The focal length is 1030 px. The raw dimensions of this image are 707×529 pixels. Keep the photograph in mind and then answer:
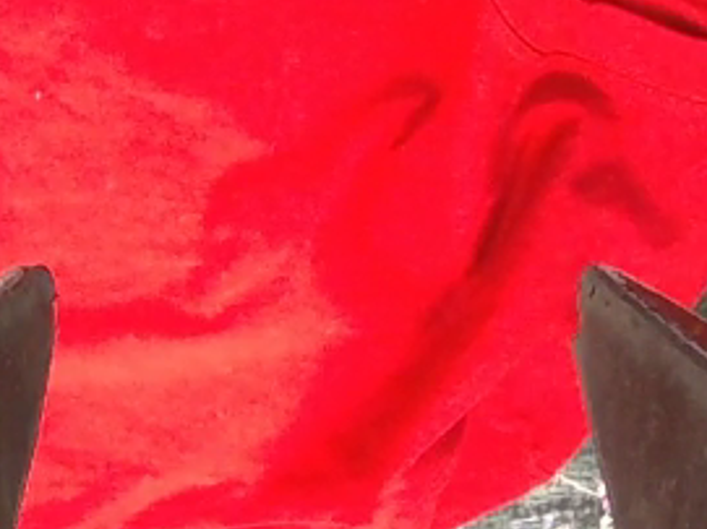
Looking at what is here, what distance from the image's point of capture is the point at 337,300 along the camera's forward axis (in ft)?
1.14

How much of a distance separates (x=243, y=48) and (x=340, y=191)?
5.6cm

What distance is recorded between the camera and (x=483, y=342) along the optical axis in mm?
318

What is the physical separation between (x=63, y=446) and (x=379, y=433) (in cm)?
12.0

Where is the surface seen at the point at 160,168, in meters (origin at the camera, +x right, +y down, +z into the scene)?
(-0.064, -0.032, 0.334)

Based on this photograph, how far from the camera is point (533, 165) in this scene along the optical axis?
0.32 meters

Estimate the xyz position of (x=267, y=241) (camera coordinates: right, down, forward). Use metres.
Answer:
(-0.029, -0.008, 0.341)

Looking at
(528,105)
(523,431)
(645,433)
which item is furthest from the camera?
(523,431)

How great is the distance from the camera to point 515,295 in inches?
12.43

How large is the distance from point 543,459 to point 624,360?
0.24 m

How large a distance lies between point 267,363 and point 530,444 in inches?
3.71

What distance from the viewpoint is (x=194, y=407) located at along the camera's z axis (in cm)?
36.7

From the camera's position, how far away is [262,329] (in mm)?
354

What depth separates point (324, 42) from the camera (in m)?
0.32

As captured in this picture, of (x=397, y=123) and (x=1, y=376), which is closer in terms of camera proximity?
(x=1, y=376)

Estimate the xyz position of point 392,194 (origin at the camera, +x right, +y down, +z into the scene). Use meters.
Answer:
(0.012, -0.023, 0.330)

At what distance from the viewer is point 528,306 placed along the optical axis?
1.036 ft

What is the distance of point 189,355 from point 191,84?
0.317 ft

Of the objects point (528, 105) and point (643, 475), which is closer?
point (643, 475)

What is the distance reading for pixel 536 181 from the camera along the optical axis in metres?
0.31

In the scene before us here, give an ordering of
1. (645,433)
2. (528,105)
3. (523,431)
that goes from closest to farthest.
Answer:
(645,433), (528,105), (523,431)

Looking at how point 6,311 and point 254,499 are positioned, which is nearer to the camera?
point 6,311

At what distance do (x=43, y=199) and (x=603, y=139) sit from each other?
184 millimetres
